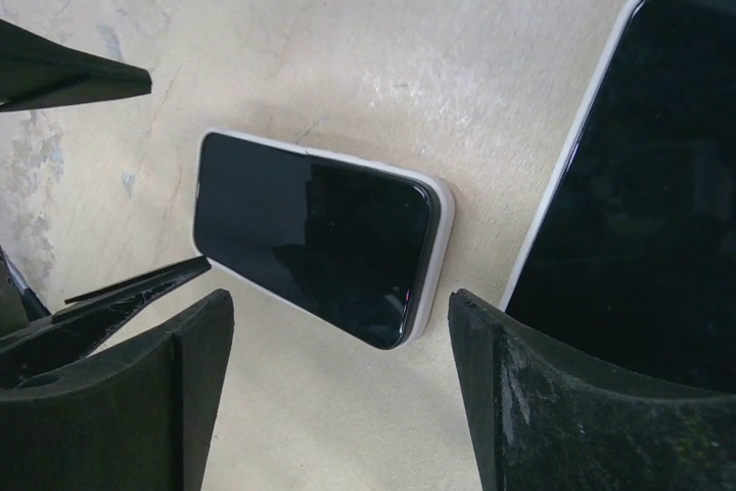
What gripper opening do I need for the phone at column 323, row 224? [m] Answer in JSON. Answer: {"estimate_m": 0.075}
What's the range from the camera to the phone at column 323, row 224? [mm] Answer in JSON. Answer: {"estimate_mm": 200}
